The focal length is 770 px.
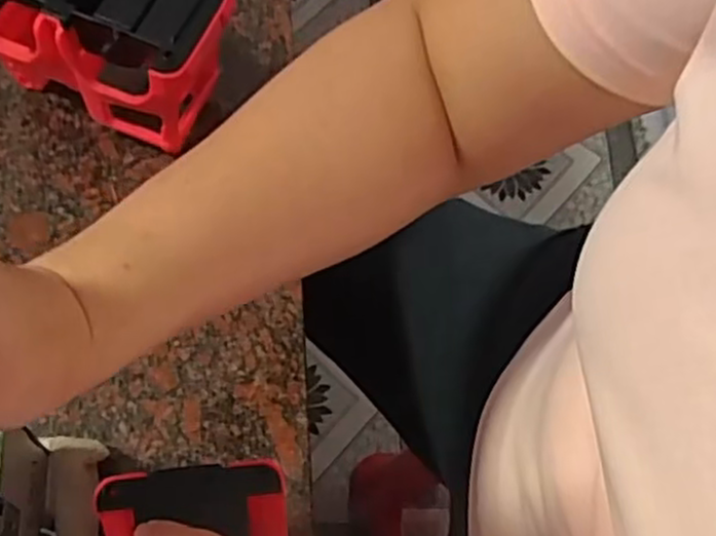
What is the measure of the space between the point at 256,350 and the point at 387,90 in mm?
178

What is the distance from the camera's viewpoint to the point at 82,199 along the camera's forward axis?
0.47m

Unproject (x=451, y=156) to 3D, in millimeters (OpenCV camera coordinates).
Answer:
(37, -44, 346)

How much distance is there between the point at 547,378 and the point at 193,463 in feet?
0.62

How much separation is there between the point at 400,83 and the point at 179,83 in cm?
15.5

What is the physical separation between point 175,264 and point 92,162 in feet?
0.89

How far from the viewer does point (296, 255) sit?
30.6 centimetres

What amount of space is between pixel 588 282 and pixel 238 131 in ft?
0.47

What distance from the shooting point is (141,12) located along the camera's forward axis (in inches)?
17.51

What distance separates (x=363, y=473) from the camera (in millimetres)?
1063

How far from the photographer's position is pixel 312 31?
5.007 feet

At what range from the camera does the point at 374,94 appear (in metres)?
0.31

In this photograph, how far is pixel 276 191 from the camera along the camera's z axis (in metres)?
0.28

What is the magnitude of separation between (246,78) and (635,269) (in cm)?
34.4

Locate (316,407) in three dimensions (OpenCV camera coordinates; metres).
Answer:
(-0.065, 0.209, 1.116)

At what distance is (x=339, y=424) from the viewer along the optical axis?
110.5 cm

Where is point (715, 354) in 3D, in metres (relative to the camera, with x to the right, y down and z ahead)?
(0.099, 0.026, 0.227)

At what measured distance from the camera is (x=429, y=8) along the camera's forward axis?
329 mm
